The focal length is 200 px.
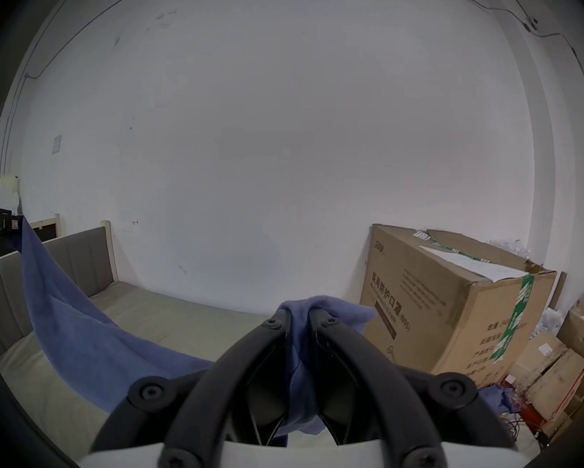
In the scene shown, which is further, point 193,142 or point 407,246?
point 193,142

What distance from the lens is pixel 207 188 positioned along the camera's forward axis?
875 millimetres

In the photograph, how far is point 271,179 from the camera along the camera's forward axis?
0.84 meters

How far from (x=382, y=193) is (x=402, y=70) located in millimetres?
654

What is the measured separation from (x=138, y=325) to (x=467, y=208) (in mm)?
1701

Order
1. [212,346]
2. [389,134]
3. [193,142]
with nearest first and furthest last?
1. [212,346]
2. [389,134]
3. [193,142]

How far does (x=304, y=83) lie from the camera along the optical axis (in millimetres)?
735

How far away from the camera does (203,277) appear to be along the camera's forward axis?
97.9cm

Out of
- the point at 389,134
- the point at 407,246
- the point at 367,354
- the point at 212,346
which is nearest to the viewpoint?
the point at 367,354

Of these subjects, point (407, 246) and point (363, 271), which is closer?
point (407, 246)

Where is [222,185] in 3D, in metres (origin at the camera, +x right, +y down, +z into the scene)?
(-0.318, -0.218, 0.866)

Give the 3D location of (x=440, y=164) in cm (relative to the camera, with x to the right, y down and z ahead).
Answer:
(71.3, -32.4, 75.2)

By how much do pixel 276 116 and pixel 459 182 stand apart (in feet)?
3.12

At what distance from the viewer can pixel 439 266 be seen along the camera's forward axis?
369 millimetres

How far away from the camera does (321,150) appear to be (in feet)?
2.62

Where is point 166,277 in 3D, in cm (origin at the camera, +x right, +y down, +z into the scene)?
(-72.8, 26.0, 101.1)

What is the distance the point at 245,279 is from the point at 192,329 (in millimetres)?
348

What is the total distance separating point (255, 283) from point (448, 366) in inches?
33.22

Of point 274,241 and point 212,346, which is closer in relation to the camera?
point 212,346

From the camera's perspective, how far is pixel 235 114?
2.590 ft

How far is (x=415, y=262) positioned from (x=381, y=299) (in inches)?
10.48

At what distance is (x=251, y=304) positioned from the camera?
984mm

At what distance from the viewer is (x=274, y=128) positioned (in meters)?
0.79
